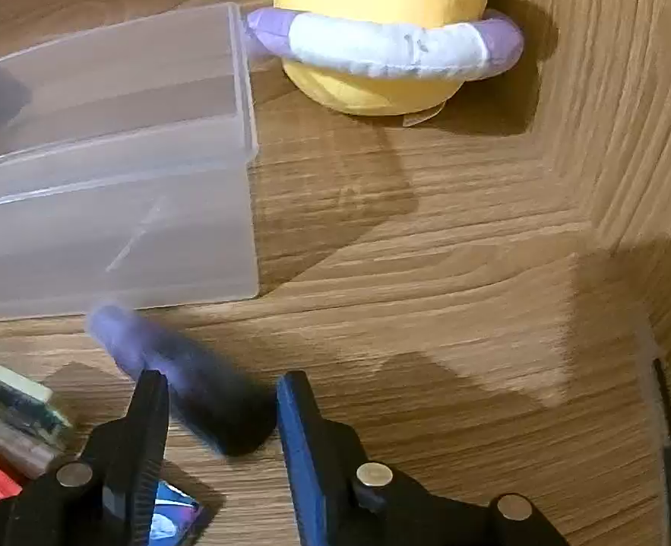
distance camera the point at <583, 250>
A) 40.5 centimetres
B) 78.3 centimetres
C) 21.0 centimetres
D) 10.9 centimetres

C) 21.0 centimetres

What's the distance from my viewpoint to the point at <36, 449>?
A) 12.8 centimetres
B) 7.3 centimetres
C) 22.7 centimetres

A) 12.8 centimetres

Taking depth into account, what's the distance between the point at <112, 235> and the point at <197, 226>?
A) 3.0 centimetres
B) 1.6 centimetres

A) 3.0 centimetres

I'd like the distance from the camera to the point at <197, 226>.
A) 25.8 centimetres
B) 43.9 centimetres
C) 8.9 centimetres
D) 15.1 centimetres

D) 15.1 centimetres

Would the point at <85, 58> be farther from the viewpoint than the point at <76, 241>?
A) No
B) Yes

B) Yes

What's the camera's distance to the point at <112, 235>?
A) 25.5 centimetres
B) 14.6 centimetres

B) 14.6 centimetres

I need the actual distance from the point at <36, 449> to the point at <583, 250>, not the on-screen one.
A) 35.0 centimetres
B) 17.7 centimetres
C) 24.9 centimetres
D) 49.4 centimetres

C) 24.9 centimetres

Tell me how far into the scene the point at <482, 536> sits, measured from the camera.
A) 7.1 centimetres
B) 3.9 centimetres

A) 7.1 centimetres

